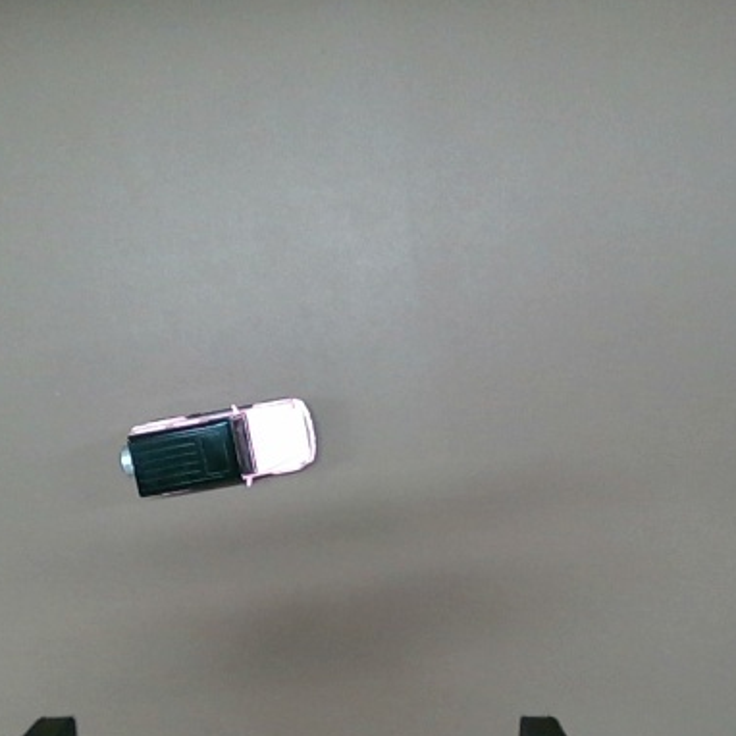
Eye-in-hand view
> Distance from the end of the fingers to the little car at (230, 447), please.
14.0 in
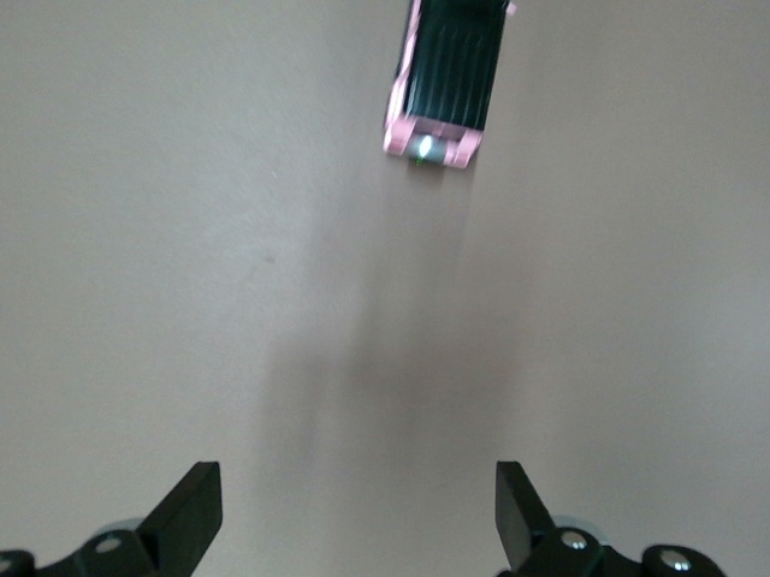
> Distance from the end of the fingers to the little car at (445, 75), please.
7.4 in
